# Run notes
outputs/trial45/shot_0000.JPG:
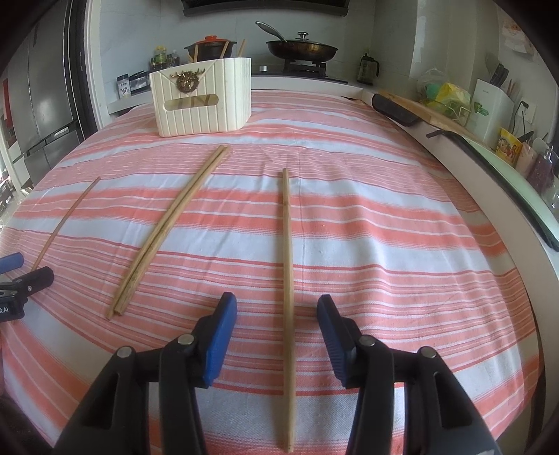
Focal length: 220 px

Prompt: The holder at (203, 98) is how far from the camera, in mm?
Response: 261 mm

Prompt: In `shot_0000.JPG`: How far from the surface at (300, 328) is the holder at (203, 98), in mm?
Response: 330 mm

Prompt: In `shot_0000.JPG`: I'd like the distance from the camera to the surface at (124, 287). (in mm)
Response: 120 mm

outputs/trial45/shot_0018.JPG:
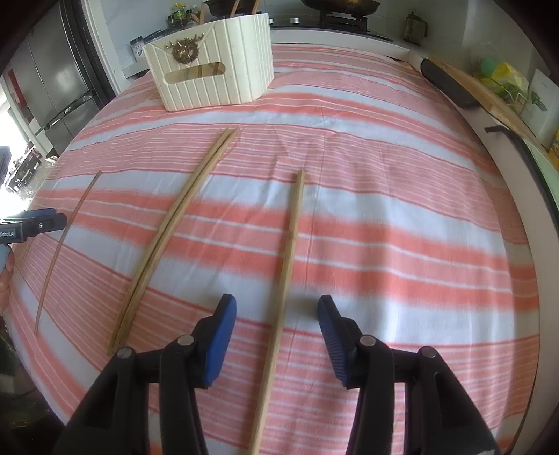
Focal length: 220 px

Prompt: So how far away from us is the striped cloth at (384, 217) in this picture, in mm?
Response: 144 mm

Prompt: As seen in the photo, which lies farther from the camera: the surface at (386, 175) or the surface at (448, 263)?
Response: The surface at (386, 175)

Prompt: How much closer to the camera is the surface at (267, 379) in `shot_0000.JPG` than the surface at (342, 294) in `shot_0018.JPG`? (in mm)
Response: 32 mm

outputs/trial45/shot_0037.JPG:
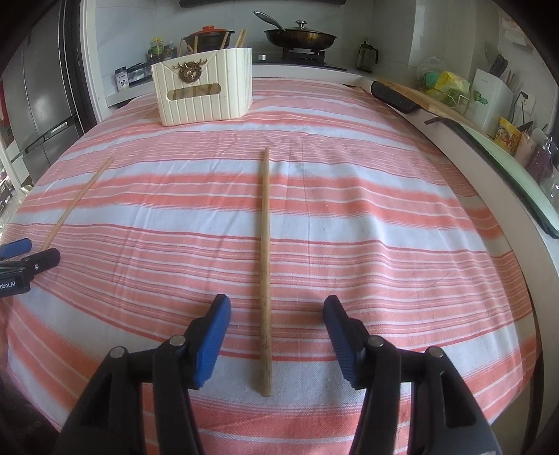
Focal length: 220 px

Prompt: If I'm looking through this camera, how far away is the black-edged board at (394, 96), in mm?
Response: 382 mm

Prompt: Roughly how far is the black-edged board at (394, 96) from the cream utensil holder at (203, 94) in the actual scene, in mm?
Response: 444 mm

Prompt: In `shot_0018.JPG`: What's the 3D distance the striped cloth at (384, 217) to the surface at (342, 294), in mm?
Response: 67 mm

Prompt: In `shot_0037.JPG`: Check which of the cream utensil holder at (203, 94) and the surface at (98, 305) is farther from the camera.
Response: The cream utensil holder at (203, 94)

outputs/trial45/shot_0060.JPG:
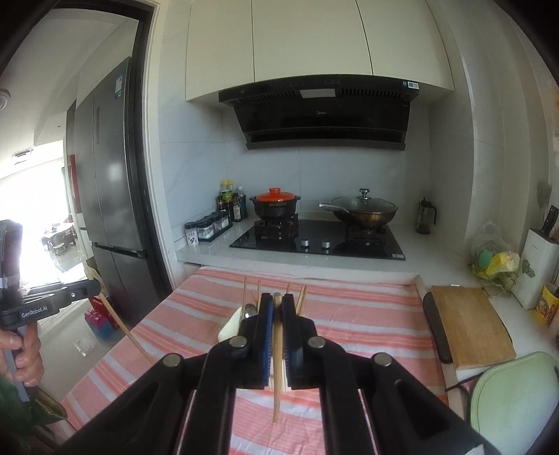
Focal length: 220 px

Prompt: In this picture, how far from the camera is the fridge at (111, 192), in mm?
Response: 890 mm

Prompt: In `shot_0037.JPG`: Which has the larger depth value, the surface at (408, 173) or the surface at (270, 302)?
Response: The surface at (408, 173)

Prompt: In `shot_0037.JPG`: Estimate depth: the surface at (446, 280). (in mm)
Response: 132 mm

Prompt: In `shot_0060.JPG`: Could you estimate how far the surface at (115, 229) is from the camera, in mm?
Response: 988 mm

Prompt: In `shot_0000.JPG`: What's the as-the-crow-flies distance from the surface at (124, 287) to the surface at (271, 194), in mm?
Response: 148 mm

